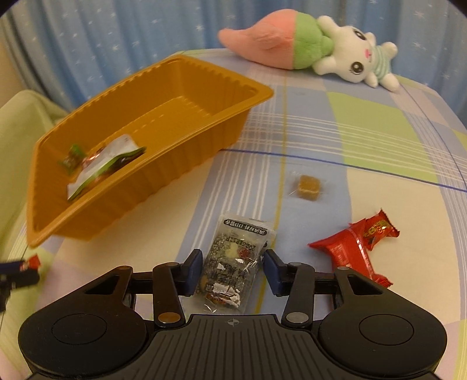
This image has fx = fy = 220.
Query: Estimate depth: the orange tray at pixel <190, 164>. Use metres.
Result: I'd say 0.217 metres.
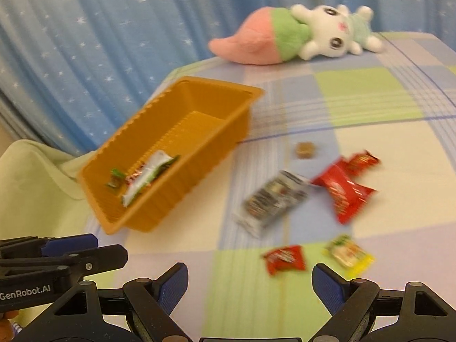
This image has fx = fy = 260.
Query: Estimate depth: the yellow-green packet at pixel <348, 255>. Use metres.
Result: I'd say 0.221 metres.
